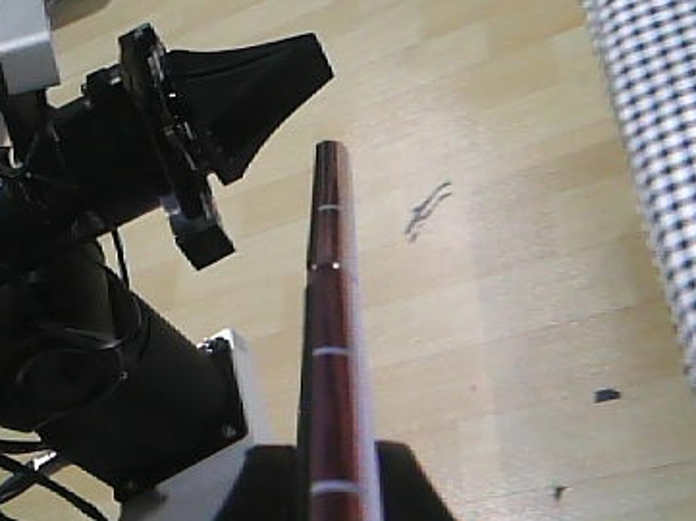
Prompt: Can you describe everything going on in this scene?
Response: A dark reddish-brown stick-like object with pale bands points up from the bottom of the view, with dark gripper parts on either side of it. To the left is a black robot arm with cables and a tapered end, and a black-and-white checkered cloth lies along the right edge. The light wood-look surface beneath has a grayish squiggly mark and a few small dark bits on it.

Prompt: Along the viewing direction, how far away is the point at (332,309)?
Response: 0.13 m

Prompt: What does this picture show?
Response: It shows a banded, reddish-brown stick-like object in front of the camera, above a light wood-look surface with a black robot arm on the left and a checkered cloth on the right.

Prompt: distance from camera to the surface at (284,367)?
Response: 1.62 m

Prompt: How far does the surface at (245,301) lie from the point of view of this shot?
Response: 1.75 m

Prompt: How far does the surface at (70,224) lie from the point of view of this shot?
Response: 0.44 m

